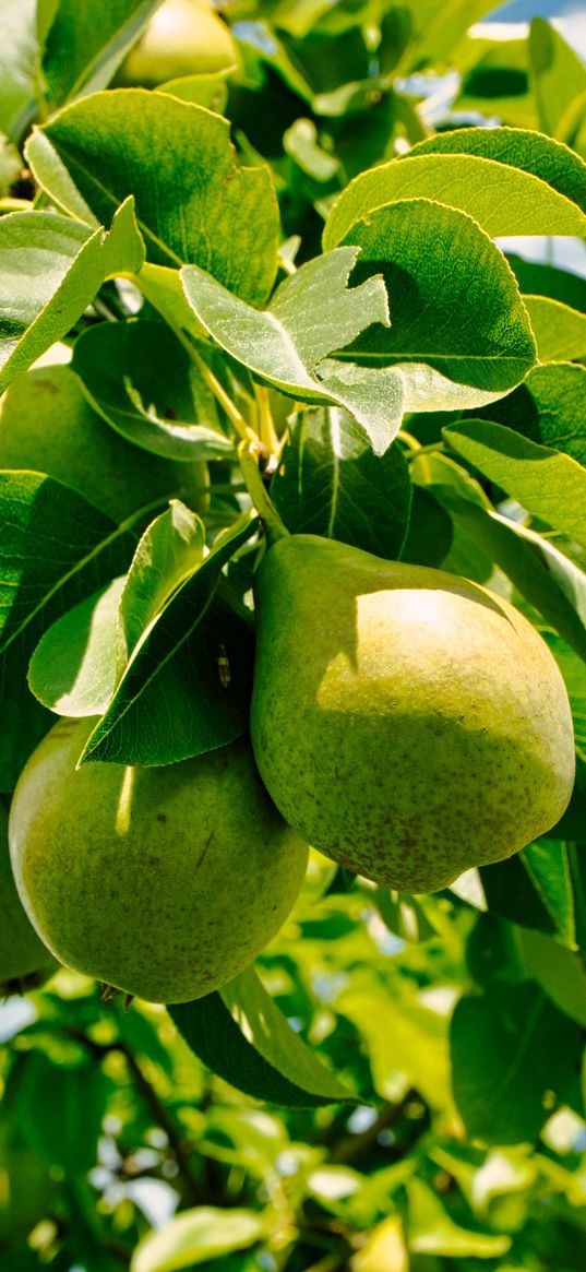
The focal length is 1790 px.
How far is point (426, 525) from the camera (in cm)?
49.2
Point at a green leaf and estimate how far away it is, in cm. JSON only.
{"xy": [179, 191], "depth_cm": 45.7}
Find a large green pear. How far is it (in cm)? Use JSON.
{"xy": [403, 715], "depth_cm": 38.3}
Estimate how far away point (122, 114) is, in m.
0.450
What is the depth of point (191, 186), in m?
0.456
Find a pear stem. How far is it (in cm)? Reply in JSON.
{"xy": [260, 494], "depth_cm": 46.1}
